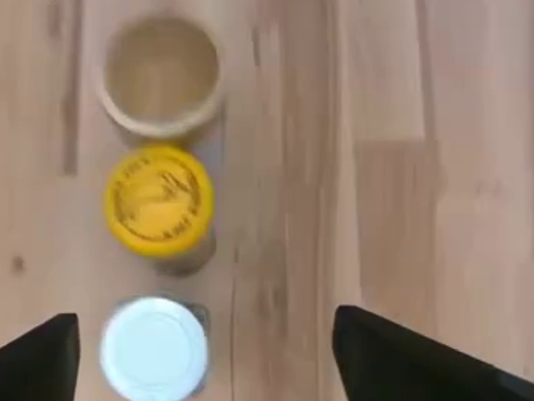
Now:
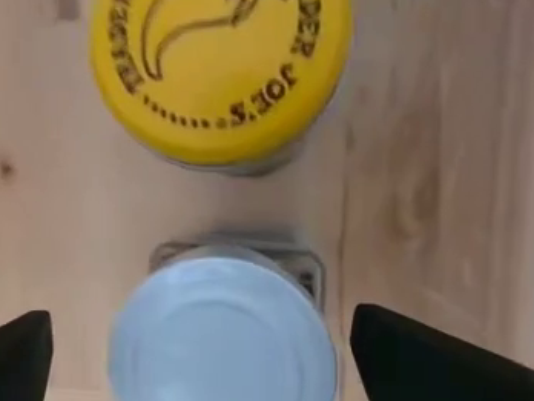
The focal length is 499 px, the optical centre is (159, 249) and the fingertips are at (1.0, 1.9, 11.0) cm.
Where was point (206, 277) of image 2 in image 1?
[151, 306]
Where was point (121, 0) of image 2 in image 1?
[119, 185]
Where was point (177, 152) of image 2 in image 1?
[138, 250]
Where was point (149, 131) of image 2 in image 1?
[127, 239]
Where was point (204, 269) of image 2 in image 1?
[151, 303]
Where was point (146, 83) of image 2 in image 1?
[127, 220]
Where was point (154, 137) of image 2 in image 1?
[129, 242]
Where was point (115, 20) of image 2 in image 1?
[116, 193]
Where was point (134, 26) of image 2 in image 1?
[124, 197]
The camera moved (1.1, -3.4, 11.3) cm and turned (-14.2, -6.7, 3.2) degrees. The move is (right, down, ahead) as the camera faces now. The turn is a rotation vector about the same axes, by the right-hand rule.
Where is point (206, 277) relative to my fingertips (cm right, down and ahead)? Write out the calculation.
Same point in image 1: (151, 306)
Lens distortion: small
Corrected for the turn = (151, 306) rotated by (14.2, 6.7, -3.2) degrees = (210, 180)
Disparity in y = 180 - 277 = -97 px
Pixels from centre = 180 - 249 = -69 px
Depth = (focal length × move down - pixels from centre × move ahead) / disparity = (499 × (-3.4) - (-69) × 11.3) / (-97) = (-1696.6 - (-779.7)) / (-97) = -916.9 / (-97) = 9.5 cm
Right of the camera = (x - centre x) × depth / focal length = (206 - 159) × 9.5 / 499 = 0.9 cm
Down from the camera = (y - centre y) × depth / focal length = (277 - 249) × 9.5 / 499 = 0.5 cm
Offset = (right, down, depth) - fingertips = (0.9, 0.5, 9.5) - (1.0, 1.9, 11.0) = (-0.1, -1.4, -1.5) cm
Is that point where the fingertips would close? maybe
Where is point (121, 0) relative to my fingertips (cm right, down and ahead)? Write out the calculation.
Same point in image 1: (119, 185)
Lens distortion: small
Corrected for the turn = (119, 185) rotated by (14.2, 6.7, -3.2) degrees = (170, 54)
Disparity in y = 54 - 0 = 54 px
Pixels from centre = 54 - 249 = -195 px
Depth = (focal length × move down - pixels from centre × move ahead) / disparity = (499 × (-3.4) - (-195) × 11.3) / 54 = (-1696.6 - (-2203.5)) / 54 = 506.9 / 54 = 9.4 cm
Right of the camera = (x - centre x) × depth / focal length = (121 - 159) × 9.4 / 499 = -0.7 cm
Down from the camera = (y - centre y) × depth / focal length = (0 - 249) × 9.4 / 499 = -4.7 cm
Offset = (right, down, depth) - fingertips = (-0.7, -4.7, 9.4) - (1.0, 1.9, 11.0) = (-1.7, -6.6, -1.6) cm
Is that point where the fingertips would close? no
